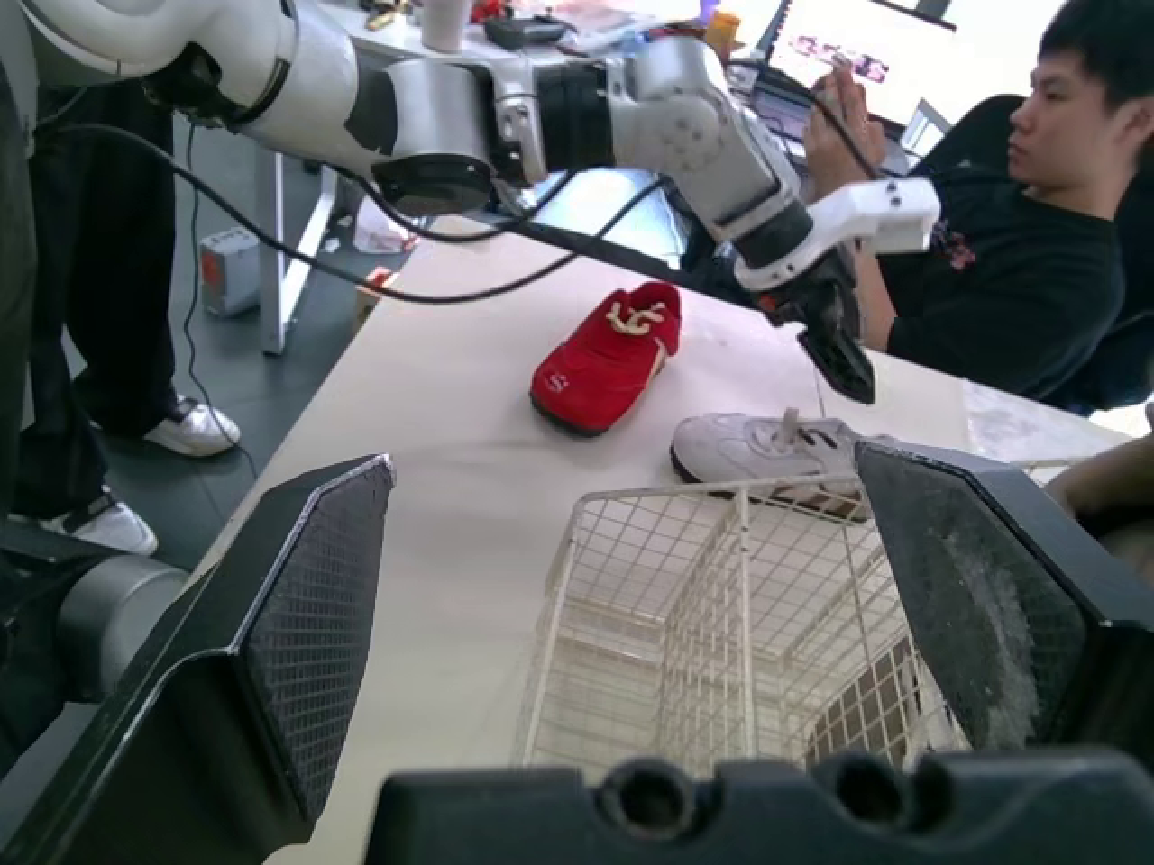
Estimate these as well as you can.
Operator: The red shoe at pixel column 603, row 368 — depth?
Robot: 20.9 inches.
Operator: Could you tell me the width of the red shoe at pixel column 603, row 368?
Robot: 2.8 inches.
